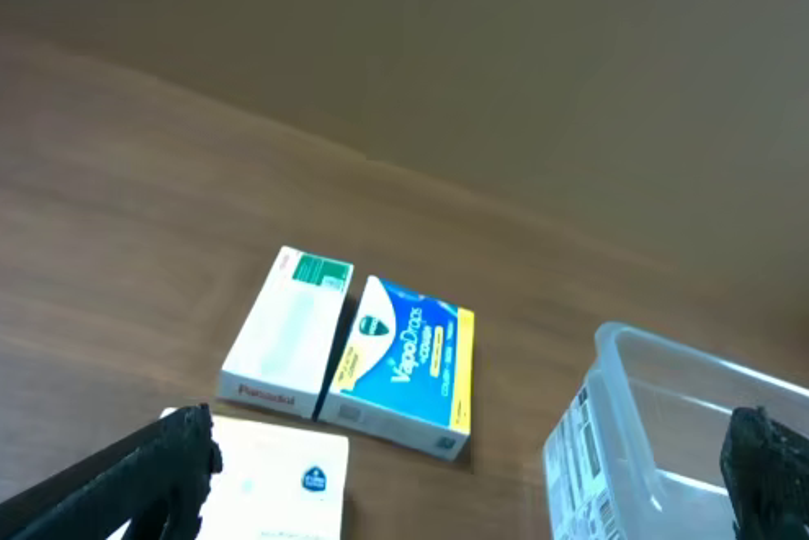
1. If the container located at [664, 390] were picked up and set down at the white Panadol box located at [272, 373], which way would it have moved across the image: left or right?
left
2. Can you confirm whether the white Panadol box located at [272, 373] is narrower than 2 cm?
no
